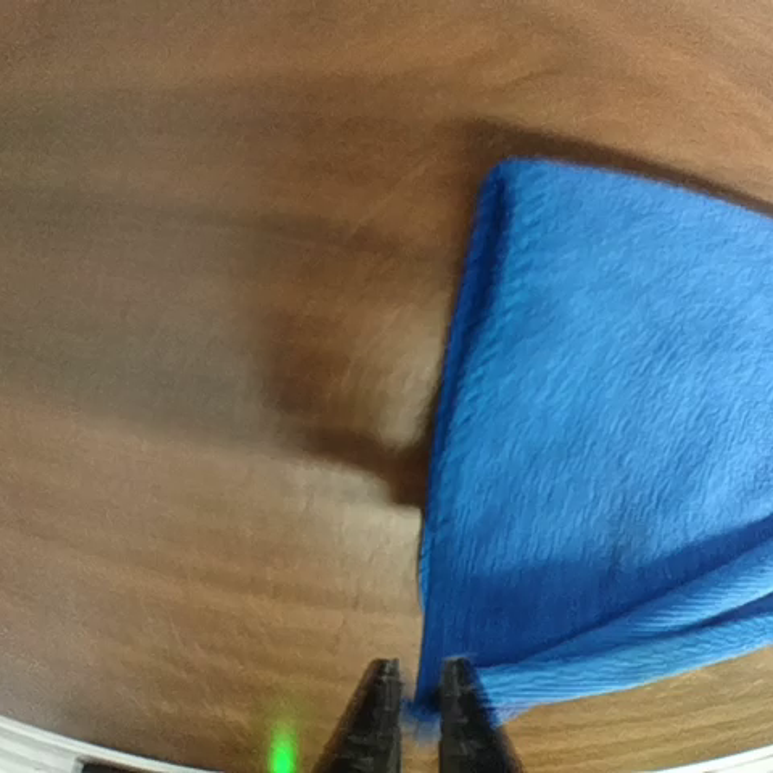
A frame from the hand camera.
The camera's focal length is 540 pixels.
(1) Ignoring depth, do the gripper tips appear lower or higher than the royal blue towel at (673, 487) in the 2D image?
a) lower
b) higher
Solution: a) lower
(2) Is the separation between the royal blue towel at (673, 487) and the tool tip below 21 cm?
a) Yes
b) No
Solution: a) Yes
